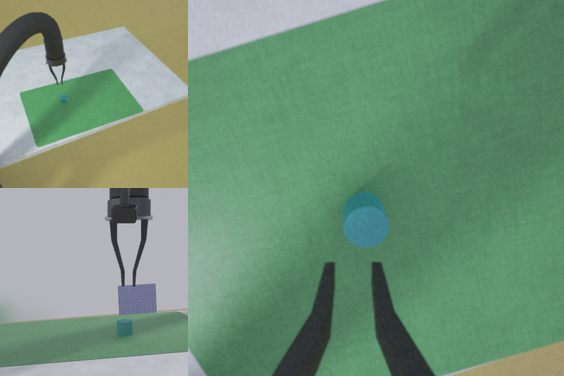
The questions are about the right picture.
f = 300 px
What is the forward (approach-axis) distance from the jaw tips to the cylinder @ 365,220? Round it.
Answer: 7 centimeters or so.
